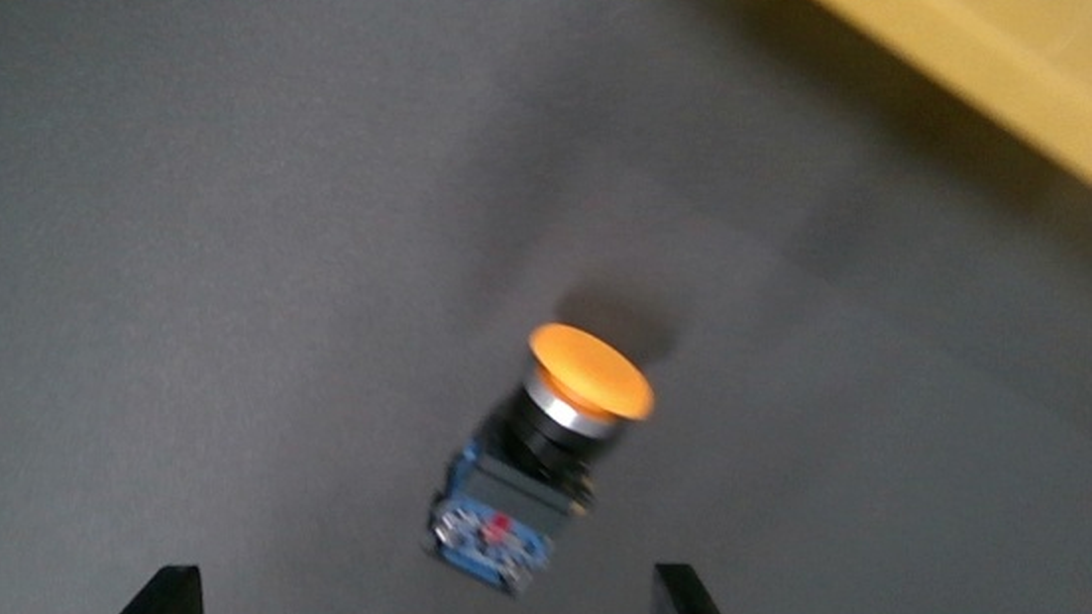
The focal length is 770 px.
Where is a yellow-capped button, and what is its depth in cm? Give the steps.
Pixel: (587, 373)
Endpoints: (531, 335), (648, 413)
Size in pixels = √((648 − 531)² + (413 − 335)²) = 141 px
Real size ≈ 3.9 cm
Distance = focal length × real size / size in pixels = 770 × 3.9 / 141 = 21.3 cm
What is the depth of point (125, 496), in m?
0.26
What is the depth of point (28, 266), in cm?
23.5
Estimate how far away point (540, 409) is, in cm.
20.8
